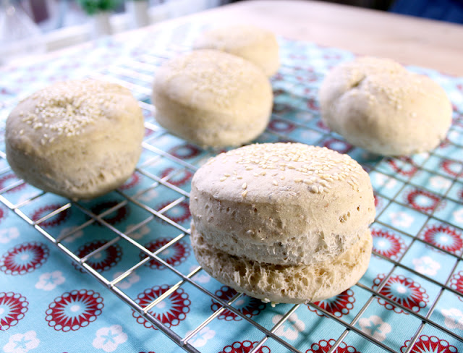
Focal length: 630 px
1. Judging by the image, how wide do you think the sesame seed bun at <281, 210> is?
0.088m
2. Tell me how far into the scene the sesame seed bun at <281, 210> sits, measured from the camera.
0.292m
